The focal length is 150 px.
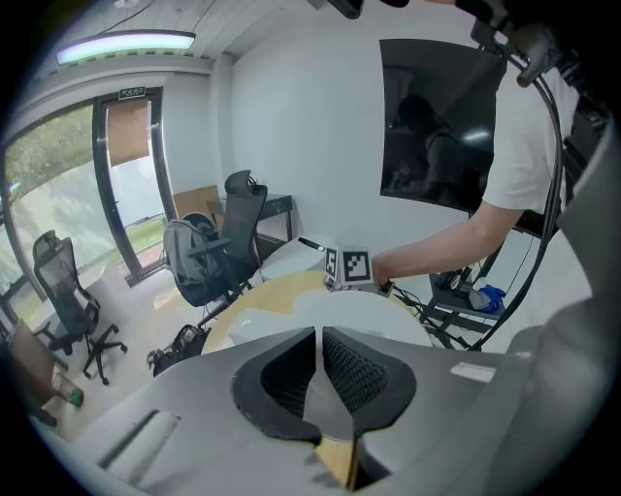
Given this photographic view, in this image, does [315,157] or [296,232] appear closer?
[315,157]

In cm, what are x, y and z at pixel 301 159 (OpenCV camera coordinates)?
(-10.6, -78.6, 114.4)

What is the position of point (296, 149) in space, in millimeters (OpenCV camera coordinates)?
(-149, -878, 1126)

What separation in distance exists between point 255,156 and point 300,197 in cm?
75.2

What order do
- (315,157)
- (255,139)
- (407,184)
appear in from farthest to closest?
(255,139)
(315,157)
(407,184)

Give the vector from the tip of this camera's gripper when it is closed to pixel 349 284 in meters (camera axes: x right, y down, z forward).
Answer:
(0.052, 0.004, 0.125)

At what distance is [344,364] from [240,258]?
3.616 feet

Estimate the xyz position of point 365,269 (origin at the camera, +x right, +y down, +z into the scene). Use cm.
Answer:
(9.0, 3.5, 24.4)

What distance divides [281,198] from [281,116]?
0.777m

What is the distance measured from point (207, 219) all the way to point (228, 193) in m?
0.351

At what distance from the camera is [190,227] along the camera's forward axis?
0.637 m

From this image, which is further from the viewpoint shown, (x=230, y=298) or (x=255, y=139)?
(x=255, y=139)

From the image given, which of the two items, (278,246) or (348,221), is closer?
(348,221)

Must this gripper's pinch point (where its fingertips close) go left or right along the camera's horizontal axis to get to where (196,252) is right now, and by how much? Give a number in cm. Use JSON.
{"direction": "left", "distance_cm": 52.3}

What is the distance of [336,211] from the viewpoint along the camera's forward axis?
118.4cm

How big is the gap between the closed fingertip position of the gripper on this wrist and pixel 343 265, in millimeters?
139

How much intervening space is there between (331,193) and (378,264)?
3.228ft

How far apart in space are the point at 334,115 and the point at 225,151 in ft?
4.760

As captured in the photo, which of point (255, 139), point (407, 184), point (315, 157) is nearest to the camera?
point (407, 184)

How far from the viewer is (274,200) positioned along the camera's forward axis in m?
1.187

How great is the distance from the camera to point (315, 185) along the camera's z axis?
118.4 cm

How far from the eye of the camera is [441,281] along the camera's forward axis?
559 millimetres

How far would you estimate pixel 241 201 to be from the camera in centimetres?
97.5

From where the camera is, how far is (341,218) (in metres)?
1.187

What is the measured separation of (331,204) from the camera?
1184 millimetres

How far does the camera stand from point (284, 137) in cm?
112.3

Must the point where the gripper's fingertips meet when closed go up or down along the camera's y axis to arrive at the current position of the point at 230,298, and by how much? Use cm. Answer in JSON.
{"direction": "down", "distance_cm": 34.3}
